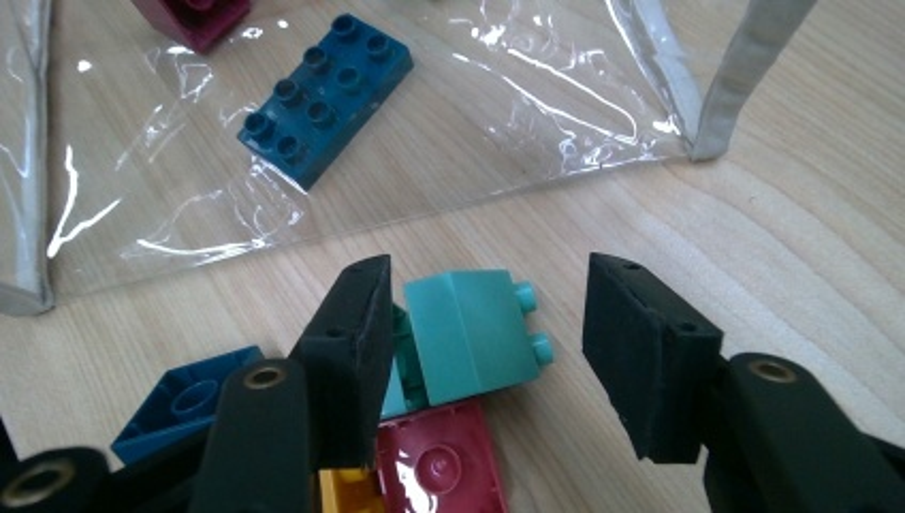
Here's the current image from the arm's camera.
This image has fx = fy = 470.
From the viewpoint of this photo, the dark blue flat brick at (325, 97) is 16.5 centimeters away.
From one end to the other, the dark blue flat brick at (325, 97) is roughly 6.2 centimeters.
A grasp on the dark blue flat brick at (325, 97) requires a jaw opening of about 3.2 centimeters.
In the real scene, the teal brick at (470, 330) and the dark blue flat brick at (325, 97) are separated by 10.3 centimeters, point to point.
